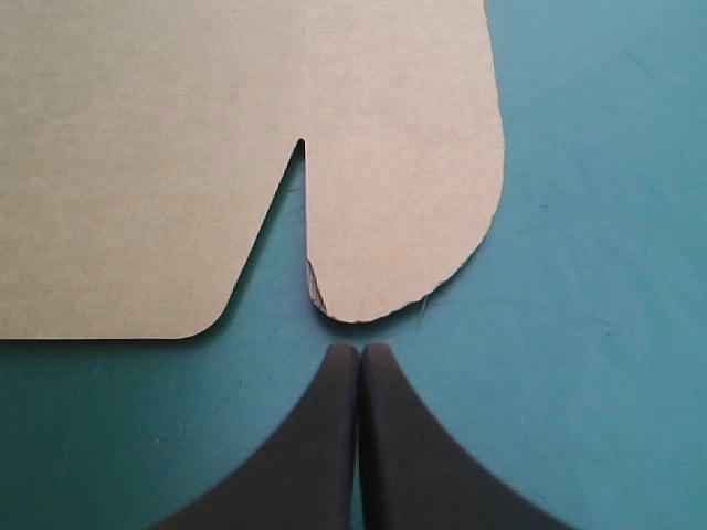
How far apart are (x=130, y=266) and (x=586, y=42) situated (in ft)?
0.830

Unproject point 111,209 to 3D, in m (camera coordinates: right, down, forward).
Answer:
(-0.105, -0.013, 0.238)

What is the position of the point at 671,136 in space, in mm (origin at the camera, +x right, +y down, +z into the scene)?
(155, -50, 268)

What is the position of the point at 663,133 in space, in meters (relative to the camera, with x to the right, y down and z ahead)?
(0.152, -0.052, 0.269)

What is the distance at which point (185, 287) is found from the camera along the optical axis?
0.735 ft

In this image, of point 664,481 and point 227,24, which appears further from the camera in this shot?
point 227,24

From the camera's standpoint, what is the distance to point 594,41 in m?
0.292

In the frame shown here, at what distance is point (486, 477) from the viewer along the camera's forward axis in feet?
0.235

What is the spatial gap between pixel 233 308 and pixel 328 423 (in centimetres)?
14.7

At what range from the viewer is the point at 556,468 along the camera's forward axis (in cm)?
20.3

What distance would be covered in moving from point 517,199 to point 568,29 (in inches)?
4.42

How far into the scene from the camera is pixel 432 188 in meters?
0.247

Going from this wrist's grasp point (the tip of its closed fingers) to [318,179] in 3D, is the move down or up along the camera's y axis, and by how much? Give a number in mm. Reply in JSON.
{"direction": "up", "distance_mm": 59}

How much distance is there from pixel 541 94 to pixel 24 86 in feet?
0.829

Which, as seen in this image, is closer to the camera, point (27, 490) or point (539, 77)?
point (27, 490)

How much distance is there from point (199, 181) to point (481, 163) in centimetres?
12.9

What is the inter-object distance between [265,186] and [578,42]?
0.604 feet

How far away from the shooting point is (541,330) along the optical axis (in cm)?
22.4

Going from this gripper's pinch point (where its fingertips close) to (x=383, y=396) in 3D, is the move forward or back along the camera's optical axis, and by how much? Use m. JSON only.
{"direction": "back", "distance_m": 0.029}

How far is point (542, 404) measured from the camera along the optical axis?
0.212 meters

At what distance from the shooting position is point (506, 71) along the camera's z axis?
0.282m

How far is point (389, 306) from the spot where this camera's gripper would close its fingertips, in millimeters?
99

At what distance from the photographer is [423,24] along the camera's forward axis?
11.39 inches

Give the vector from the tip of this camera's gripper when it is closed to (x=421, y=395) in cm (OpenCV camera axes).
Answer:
(2.5, 2.9, 9.0)
